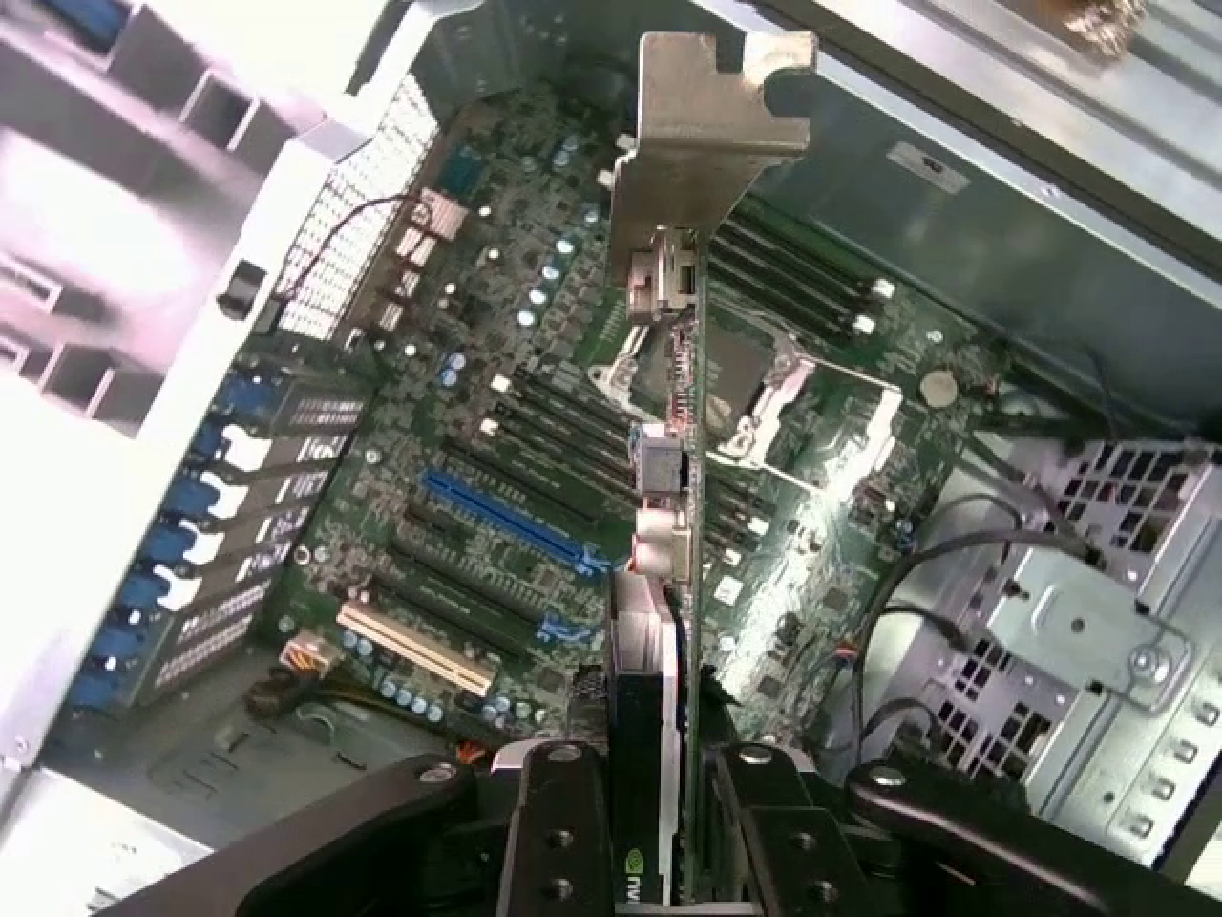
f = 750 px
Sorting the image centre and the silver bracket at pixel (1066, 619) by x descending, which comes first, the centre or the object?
The object.

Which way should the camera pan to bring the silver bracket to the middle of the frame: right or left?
Right.

